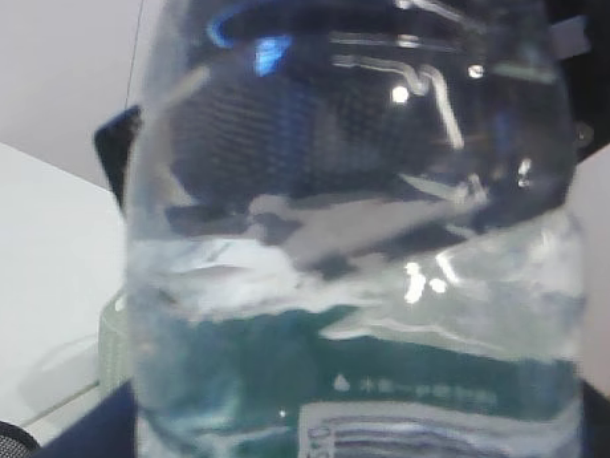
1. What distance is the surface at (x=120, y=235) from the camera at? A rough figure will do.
I'd estimate 36 inches.
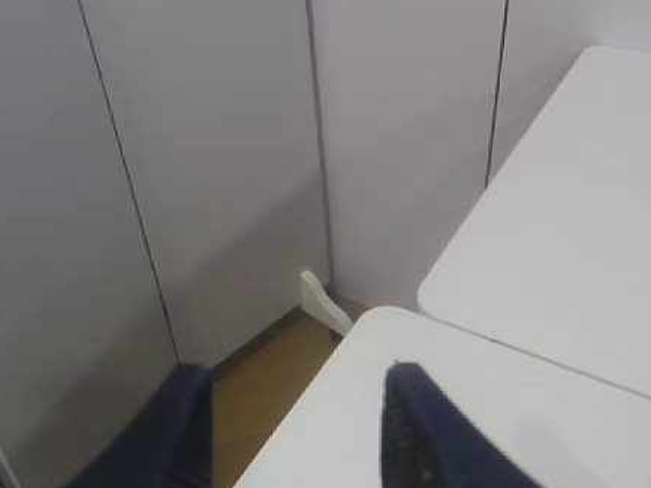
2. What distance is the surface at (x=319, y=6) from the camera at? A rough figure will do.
I'd estimate 49 inches.
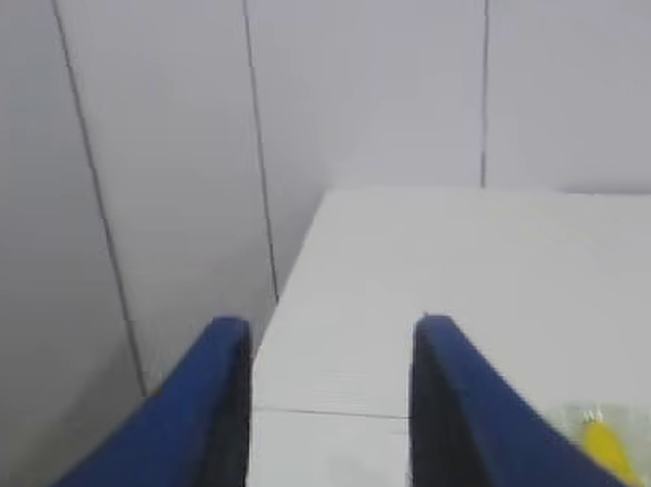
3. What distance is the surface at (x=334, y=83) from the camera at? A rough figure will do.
I'd estimate 52 inches.
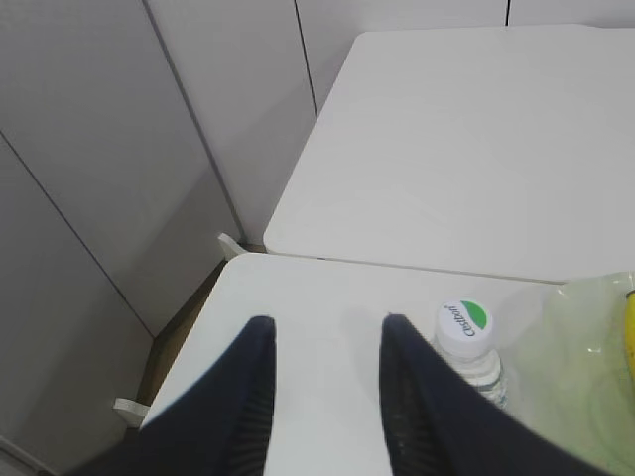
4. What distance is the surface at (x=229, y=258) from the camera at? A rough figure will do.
I'd estimate 59 inches.
